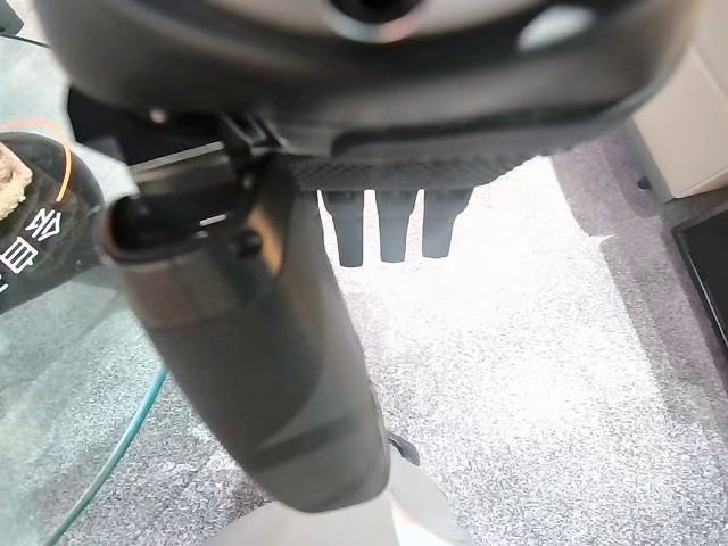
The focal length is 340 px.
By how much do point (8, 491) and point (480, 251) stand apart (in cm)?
89.3

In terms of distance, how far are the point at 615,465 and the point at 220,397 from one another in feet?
2.263

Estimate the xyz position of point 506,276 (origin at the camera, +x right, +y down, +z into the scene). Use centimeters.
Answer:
(25.5, -1.3, 61.9)

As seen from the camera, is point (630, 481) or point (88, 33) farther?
point (630, 481)

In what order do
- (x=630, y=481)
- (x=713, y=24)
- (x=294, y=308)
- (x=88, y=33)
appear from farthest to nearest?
(x=630, y=481) → (x=713, y=24) → (x=294, y=308) → (x=88, y=33)

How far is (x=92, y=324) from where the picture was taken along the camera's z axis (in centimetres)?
61.2

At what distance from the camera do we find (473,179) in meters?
0.071

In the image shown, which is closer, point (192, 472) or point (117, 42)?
point (117, 42)

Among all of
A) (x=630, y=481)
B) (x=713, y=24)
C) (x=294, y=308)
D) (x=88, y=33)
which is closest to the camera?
(x=88, y=33)

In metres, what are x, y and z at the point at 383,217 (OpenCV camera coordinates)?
(0.006, -0.021, 0.110)

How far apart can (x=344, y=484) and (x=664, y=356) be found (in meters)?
0.720

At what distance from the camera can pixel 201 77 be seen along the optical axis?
1.81 inches

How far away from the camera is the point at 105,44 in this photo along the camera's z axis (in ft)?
0.137

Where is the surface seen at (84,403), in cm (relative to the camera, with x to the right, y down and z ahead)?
(-47.2, 20.1, 57.7)

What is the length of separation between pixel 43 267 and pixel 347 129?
13.53 inches

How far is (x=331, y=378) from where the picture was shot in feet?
0.242

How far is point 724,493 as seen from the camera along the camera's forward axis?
532mm

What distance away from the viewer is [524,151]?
0.058 meters

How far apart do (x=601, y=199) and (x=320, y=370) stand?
2.543 feet

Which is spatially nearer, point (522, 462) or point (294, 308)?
point (294, 308)

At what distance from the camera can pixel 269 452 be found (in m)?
0.075

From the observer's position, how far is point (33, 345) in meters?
0.600
